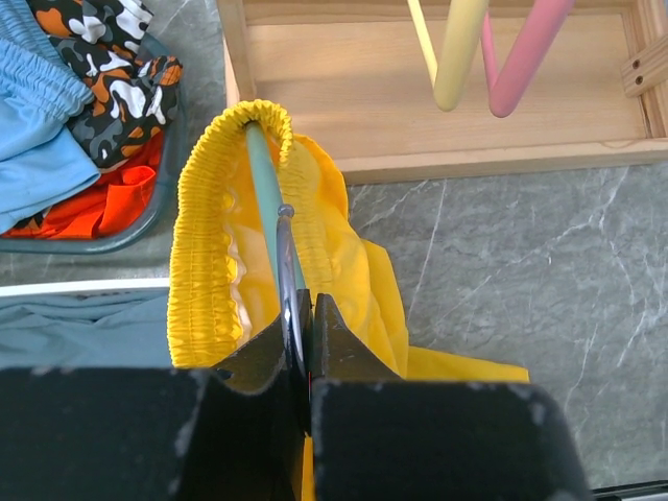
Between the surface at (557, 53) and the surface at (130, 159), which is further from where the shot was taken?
That's the surface at (557, 53).
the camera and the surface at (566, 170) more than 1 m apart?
No
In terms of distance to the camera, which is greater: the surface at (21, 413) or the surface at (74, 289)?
It's the surface at (74, 289).
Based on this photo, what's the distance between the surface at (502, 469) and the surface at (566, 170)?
0.605 m
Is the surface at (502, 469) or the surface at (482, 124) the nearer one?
The surface at (502, 469) sits closer.
